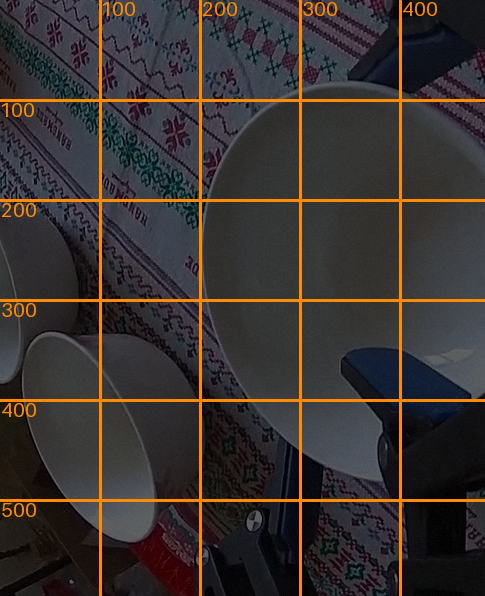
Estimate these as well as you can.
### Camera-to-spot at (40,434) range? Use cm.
approx. 32.2 cm

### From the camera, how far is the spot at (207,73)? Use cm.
approx. 24.2 cm

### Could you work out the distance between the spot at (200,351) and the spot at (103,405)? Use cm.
approx. 7.6 cm

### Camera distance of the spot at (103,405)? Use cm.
approx. 32.9 cm

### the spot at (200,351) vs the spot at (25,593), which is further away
the spot at (25,593)

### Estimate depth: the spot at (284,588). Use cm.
approx. 17.1 cm

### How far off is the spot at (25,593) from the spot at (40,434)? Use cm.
approx. 134.5 cm

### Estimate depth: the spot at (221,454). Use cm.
approx. 30.2 cm

